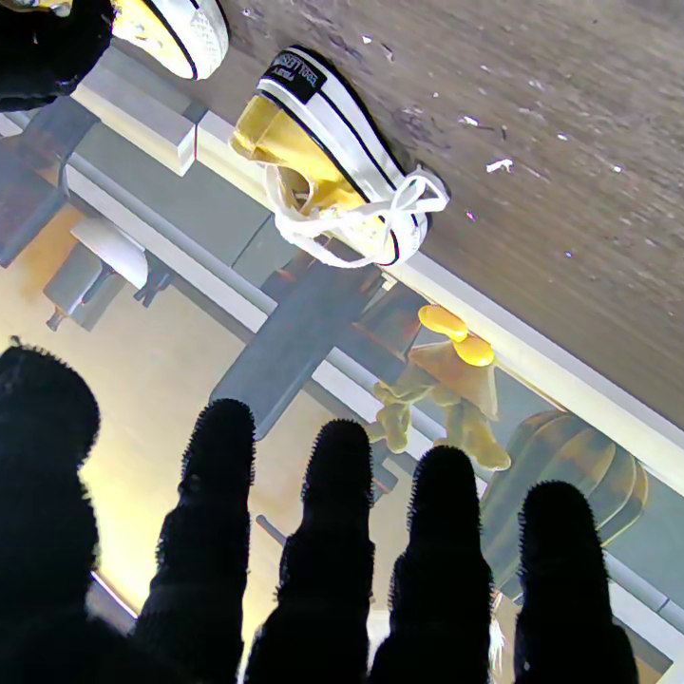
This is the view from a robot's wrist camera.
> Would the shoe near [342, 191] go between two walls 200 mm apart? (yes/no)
Yes.
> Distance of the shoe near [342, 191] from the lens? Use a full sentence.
The range from the camera to the shoe near [342, 191] is 13.9 in.
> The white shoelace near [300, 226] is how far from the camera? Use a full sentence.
Measured from the camera, the white shoelace near [300, 226] is 14.5 in away.
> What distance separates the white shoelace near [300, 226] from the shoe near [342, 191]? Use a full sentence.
A straight line from the white shoelace near [300, 226] to the shoe near [342, 191] would be 1.5 in long.
